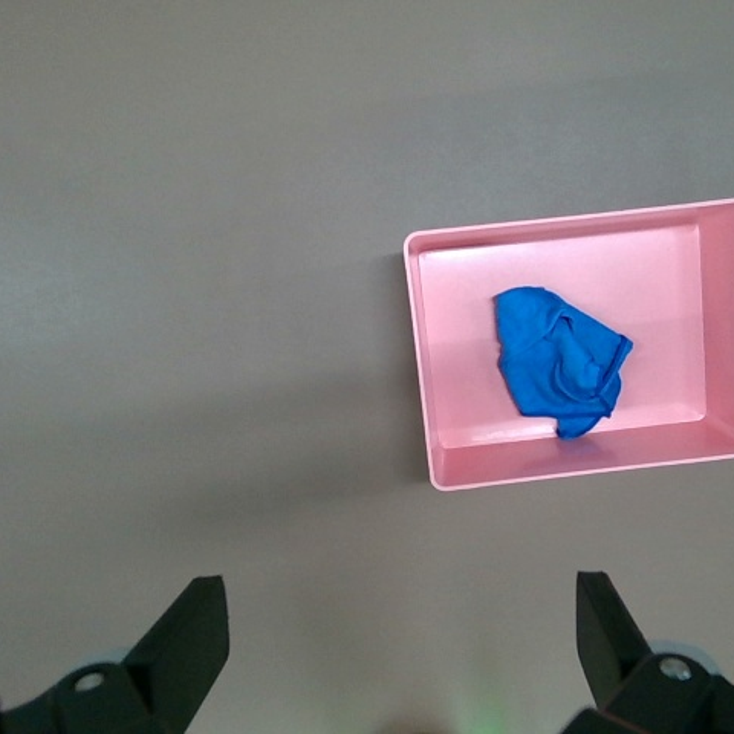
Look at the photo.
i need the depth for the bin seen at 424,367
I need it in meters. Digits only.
0.60
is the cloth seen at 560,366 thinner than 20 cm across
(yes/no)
yes
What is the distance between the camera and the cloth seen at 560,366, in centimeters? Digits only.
62
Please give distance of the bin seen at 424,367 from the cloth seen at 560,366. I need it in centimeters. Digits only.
14
